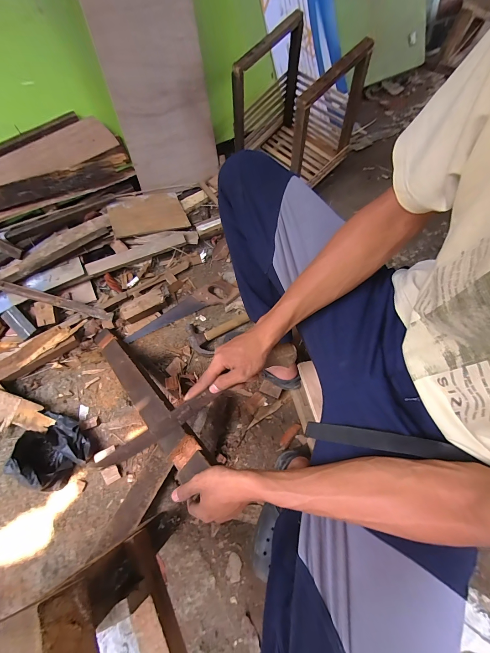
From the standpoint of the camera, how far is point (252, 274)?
0.55 m

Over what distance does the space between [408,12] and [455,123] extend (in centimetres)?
181.2

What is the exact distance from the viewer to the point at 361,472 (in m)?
0.32

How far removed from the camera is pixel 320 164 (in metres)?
1.11

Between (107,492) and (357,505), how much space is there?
625 mm

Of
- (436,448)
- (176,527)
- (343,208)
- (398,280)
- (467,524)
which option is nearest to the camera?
(467,524)

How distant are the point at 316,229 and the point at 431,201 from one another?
0.559ft

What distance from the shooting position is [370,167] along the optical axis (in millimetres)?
1244

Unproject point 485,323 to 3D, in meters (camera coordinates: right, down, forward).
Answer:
(0.197, 0.000, 0.241)

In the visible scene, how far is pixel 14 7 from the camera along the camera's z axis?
69.4 cm

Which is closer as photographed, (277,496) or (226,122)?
(277,496)

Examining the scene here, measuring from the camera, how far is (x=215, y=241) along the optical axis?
3.286 ft

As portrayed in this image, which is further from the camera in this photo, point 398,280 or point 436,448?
point 398,280

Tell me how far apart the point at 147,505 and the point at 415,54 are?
7.362 ft

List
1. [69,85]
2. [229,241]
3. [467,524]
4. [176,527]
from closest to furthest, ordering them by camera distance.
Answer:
[467,524] → [229,241] → [176,527] → [69,85]

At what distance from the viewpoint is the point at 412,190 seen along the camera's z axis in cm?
33.4

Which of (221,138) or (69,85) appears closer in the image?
(69,85)

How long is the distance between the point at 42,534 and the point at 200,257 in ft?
2.96

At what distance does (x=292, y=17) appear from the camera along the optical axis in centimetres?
88.2

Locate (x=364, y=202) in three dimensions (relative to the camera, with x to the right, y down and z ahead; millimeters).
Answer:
(477, -499, 1179)

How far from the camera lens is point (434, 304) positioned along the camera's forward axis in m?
0.30

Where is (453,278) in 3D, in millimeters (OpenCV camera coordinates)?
(196, -44, 278)

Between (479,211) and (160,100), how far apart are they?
103.1 cm
